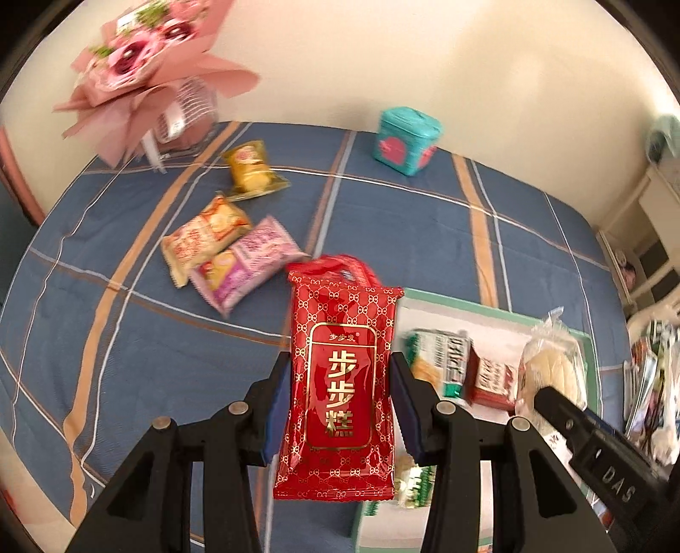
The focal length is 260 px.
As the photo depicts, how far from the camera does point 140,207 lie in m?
0.287

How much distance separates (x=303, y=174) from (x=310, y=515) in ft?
1.262

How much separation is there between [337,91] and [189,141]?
0.268 metres

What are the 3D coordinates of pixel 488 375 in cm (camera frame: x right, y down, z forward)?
(13.4, 7.5, 19.7)

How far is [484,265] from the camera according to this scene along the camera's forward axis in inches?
11.39

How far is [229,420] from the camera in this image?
0.229ft

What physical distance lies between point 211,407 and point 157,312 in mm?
115

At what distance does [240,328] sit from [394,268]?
16.7 cm

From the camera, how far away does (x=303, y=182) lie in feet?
1.055

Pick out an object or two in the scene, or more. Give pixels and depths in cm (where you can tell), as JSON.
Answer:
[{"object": "pink packet", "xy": [246, 264], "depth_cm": 21.9}, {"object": "red gold-lettered cake packet", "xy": [340, 383], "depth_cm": 11.4}, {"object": "teal box", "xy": [407, 141], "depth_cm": 30.8}, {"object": "green-rimmed white tray", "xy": [480, 304]}, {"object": "orange packet", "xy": [204, 234], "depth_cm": 23.7}, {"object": "yellow packet", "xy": [251, 169], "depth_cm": 26.9}]

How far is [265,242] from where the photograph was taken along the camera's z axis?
0.760 feet

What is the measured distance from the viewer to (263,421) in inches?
2.85

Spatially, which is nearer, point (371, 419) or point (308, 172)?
point (371, 419)

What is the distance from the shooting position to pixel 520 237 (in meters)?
0.323

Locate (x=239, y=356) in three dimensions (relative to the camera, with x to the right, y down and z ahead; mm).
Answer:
(-88, 56, 213)

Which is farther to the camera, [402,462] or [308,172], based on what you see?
[308,172]

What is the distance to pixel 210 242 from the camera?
9.54 inches

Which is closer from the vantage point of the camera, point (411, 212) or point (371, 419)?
point (371, 419)
